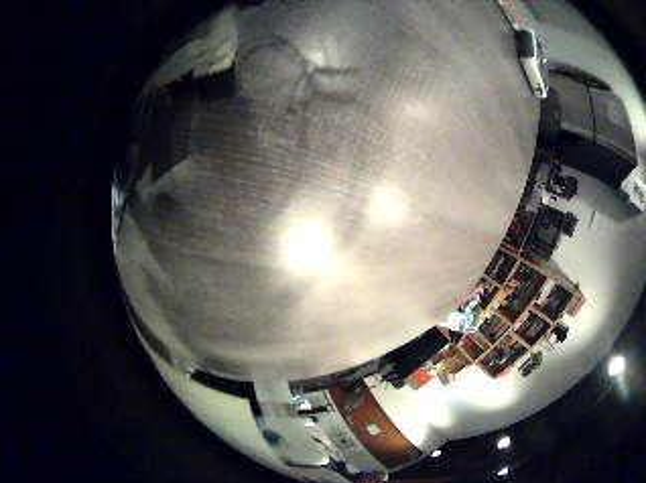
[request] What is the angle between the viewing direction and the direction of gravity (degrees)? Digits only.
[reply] 33
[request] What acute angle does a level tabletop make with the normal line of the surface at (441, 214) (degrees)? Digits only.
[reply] 90
